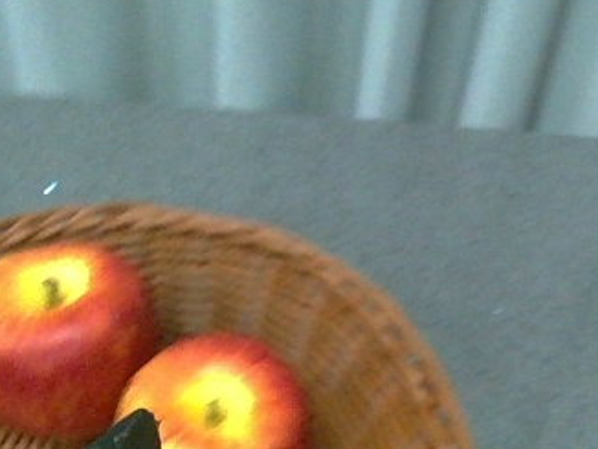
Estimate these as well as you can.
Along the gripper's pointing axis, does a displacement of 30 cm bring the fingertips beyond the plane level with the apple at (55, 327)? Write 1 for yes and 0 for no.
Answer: 1
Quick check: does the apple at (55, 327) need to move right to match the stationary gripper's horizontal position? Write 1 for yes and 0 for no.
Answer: 1
